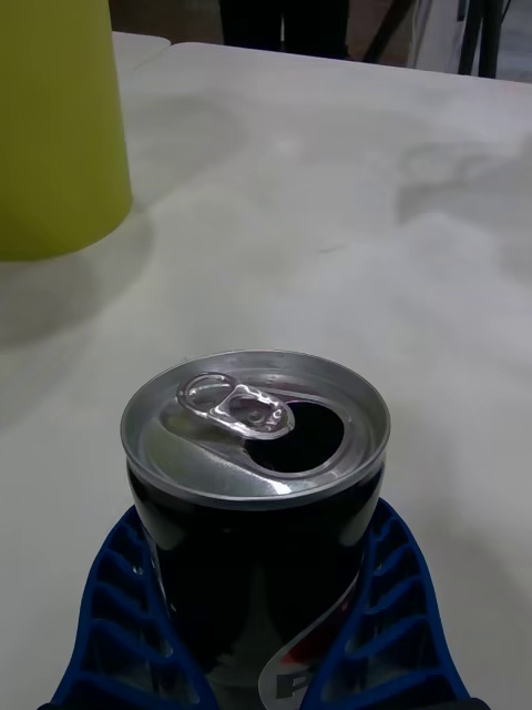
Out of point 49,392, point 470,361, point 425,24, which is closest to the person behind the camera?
point 49,392

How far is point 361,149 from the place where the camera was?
48.6cm

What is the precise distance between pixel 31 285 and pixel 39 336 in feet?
0.185

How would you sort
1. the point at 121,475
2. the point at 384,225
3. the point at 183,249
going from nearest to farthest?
the point at 121,475
the point at 183,249
the point at 384,225

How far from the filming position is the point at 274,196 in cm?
41.5

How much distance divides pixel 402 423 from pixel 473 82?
628mm

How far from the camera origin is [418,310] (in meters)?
0.316

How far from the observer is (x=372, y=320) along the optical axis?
0.308m

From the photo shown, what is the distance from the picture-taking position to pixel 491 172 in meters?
0.457

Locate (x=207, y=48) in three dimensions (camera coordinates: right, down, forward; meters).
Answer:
(-0.095, -0.515, 0.719)

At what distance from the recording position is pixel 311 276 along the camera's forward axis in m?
0.339

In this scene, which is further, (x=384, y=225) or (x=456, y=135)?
(x=456, y=135)

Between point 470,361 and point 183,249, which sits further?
point 183,249

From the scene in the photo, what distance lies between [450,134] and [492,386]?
38.4 centimetres

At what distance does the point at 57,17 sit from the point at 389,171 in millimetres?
325

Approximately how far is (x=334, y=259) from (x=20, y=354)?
0.789 ft

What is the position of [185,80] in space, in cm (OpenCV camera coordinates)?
(-11.3, -39.5, 61.7)

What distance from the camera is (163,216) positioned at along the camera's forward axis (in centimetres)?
39.0

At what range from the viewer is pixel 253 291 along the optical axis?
326mm

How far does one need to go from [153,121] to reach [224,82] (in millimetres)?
160

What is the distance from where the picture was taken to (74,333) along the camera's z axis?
0.295 m

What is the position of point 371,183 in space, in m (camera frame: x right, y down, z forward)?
(0.108, -0.175, 0.436)

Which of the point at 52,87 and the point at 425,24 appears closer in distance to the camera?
the point at 52,87
